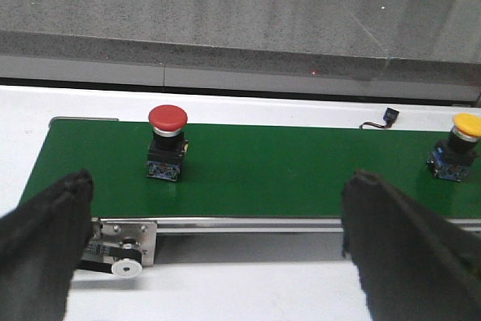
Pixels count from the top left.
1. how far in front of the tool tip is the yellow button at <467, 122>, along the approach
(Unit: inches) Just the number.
12.3
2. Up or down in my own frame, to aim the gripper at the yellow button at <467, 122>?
down
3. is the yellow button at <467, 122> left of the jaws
Nope.
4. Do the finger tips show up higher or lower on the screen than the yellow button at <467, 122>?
Lower.
